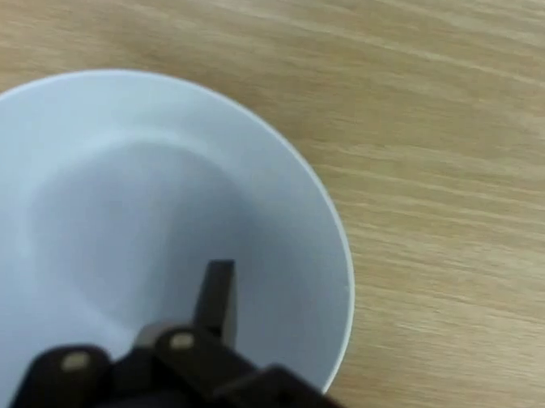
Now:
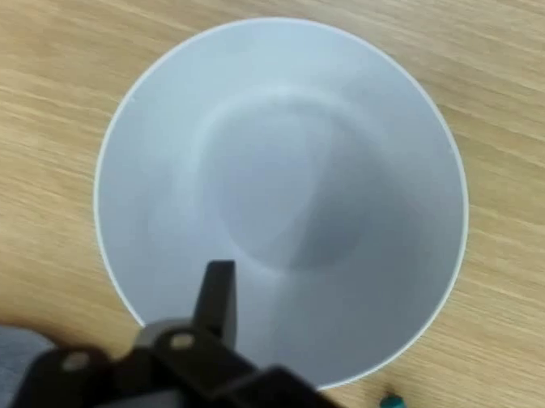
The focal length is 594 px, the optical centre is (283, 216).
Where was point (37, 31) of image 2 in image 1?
[255, 81]
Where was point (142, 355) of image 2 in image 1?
on the gripper
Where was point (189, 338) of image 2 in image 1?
on the gripper
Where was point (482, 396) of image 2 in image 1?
out of view
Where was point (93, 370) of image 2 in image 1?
on the gripper
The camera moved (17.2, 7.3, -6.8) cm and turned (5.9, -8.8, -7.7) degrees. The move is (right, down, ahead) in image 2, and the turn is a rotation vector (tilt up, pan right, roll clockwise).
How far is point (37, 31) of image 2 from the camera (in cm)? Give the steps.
Same point in image 1: (255, 81)
Lens distortion: small
Corrected for the turn = (255, 81) rotated by (-5.9, 8.8, 7.7) degrees = (360, 147)
Shift in x = 360 − 37 = 323 px
Pixels from centre = 360 − 283 = 77 px
Depth = (focal length × move right − pixels from centre × move ahead) ÷ shift = (594 × 17.2 − 77 × (-6.8)) ÷ 323 = (10216.8 − (-523.6)) ÷ 323 = 10740.4 ÷ 323 = 33.3 cm
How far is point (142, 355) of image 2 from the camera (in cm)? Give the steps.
Same point in image 1: it moves with the camera, so can't triangulate
Depth by eye ≈ 11.5 cm
